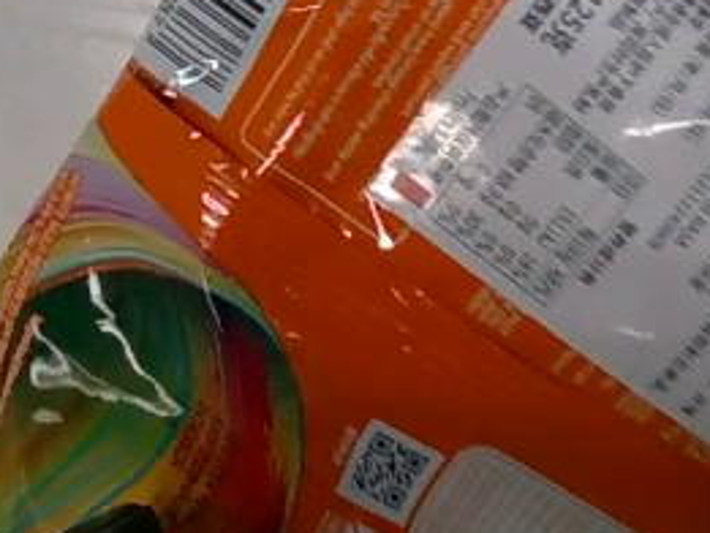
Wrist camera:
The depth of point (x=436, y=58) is 133 millimetres.
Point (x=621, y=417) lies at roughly 140 millimetres from the camera.
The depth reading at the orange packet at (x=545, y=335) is 137 millimetres.
